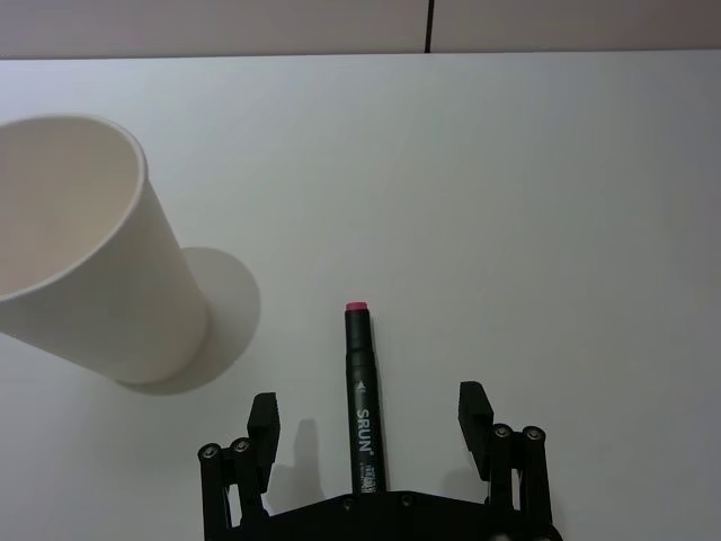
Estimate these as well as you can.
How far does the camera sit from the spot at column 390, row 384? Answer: 0.235 m
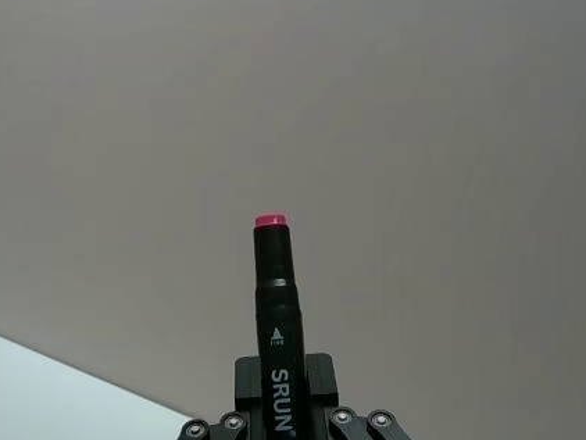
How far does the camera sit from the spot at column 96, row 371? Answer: 0.551 m
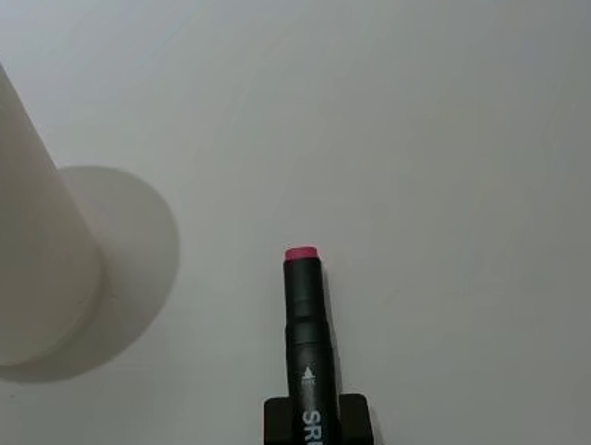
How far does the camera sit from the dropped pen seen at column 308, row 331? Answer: 0.175 m
